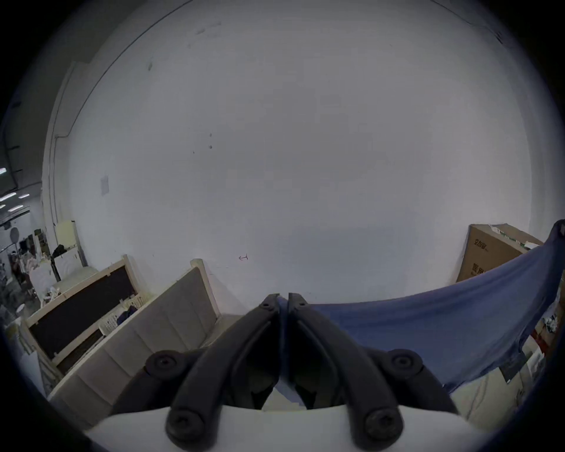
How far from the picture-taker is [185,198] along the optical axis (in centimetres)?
75.9

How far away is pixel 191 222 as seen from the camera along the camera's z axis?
0.79m

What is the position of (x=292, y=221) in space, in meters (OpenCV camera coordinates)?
(0.041, -0.023, 0.701)

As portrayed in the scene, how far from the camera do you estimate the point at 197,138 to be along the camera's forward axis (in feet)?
2.18

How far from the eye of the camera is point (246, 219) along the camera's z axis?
733 millimetres

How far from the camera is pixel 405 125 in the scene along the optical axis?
49.2 centimetres

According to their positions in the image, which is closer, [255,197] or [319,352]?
[319,352]

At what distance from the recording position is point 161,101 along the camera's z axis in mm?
623

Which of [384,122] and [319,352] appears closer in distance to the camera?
[319,352]

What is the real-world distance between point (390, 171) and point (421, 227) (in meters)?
0.31

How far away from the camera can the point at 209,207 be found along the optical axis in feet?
2.45

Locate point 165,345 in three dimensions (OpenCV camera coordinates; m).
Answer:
(-0.482, 0.491, 0.461)

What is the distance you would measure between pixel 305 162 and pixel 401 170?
16.18 inches

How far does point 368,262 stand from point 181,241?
3.213 ft

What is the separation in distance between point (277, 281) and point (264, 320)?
2.453 feet

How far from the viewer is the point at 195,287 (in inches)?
29.42

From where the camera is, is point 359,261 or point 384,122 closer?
point 384,122

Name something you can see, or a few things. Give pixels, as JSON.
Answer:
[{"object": "shirt", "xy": [442, 331]}]
